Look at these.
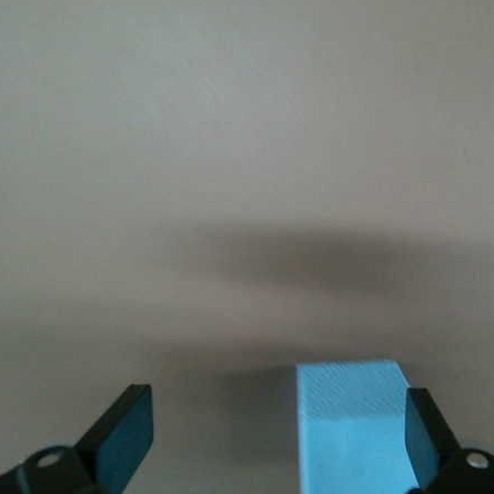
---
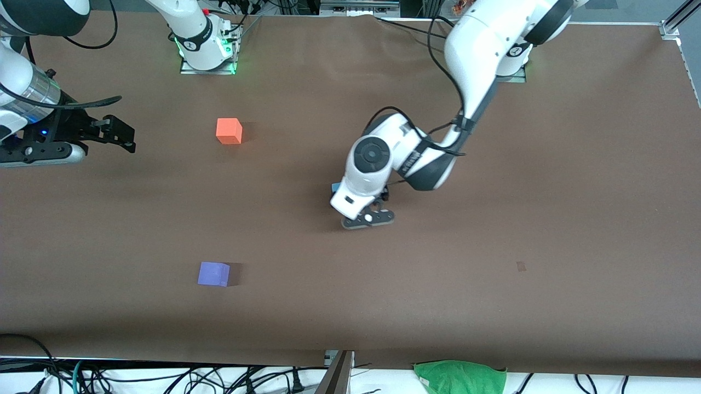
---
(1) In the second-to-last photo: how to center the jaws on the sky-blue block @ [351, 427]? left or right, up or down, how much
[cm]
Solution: right 3.0, then down 2.7
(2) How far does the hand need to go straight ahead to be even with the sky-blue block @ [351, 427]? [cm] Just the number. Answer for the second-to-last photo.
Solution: 2.4
